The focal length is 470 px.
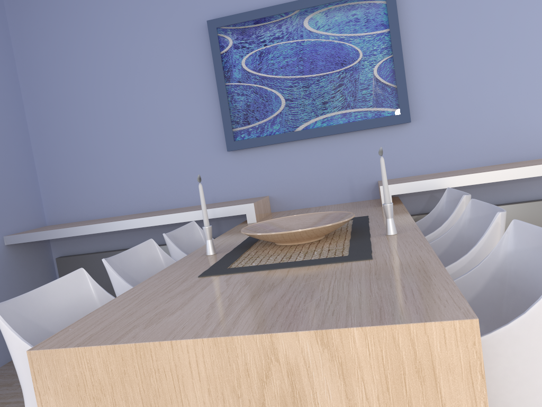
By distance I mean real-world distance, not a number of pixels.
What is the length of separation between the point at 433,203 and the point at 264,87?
138cm

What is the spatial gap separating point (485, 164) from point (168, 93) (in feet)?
7.33

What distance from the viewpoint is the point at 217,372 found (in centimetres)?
101

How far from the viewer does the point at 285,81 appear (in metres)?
3.16

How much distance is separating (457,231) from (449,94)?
1.35 m

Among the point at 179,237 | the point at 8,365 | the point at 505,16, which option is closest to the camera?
the point at 179,237

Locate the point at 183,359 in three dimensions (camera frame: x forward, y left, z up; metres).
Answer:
(1.03, 0.19, -0.34)

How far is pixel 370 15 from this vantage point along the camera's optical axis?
3008mm

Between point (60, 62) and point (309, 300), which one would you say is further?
point (60, 62)

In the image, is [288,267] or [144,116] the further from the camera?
[144,116]

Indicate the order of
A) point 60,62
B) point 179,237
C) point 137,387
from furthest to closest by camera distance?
point 60,62
point 179,237
point 137,387

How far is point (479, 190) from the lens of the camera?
3.06 m

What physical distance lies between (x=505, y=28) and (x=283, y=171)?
167 cm

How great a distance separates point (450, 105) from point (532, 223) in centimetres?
90

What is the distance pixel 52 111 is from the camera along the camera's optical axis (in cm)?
361

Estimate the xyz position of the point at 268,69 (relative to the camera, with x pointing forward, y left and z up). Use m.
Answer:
(3.18, 0.02, 0.90)

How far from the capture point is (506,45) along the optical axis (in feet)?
9.63

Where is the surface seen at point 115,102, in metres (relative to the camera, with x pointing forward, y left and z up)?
(3.50, 1.16, 0.75)

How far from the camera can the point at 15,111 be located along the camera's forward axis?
3560mm

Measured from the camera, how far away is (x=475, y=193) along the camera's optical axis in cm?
307

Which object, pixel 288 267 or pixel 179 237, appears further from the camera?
pixel 179 237

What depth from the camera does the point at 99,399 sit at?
1080 mm

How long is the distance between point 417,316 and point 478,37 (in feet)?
8.49
